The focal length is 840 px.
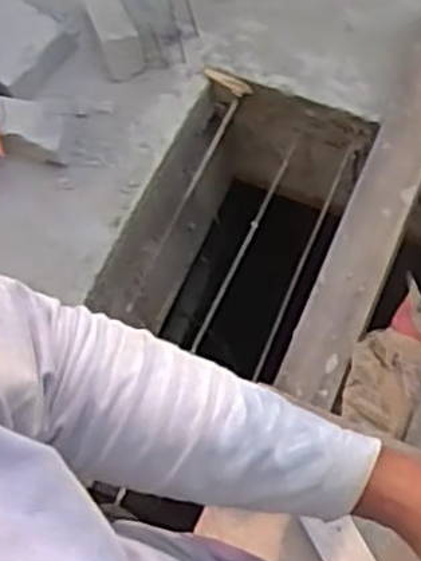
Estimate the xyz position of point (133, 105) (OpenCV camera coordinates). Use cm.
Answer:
(-15.2, -35.3, 175.2)

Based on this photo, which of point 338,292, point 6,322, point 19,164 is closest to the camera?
point 6,322

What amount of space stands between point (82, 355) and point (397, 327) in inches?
47.78

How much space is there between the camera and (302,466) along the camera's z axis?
1.470ft

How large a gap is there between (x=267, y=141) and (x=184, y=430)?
152.7cm

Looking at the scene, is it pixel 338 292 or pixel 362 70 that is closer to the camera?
pixel 338 292

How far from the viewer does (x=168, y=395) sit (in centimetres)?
45.9

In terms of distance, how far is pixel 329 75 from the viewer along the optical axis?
1.777m

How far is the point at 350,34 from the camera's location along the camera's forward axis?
177.7 cm

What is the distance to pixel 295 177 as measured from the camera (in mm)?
2149

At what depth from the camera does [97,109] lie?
1748mm

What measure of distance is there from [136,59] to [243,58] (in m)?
0.221

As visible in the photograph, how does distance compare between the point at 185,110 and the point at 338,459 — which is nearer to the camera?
the point at 338,459

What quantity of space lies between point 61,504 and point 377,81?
59.83 inches

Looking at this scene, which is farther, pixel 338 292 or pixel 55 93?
pixel 55 93

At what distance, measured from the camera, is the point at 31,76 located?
175.1cm

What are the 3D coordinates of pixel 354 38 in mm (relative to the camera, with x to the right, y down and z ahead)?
(304, -507, 1776)

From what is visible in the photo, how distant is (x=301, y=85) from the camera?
177.8 centimetres

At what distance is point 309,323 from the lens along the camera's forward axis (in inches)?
60.80

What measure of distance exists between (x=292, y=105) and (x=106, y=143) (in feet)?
1.301

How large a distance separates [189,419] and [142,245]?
1.353 metres

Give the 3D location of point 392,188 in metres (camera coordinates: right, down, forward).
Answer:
(0.349, -0.177, 1.595)

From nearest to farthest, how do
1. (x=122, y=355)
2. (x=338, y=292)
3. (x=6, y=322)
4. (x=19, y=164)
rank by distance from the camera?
(x=6, y=322) < (x=122, y=355) < (x=338, y=292) < (x=19, y=164)
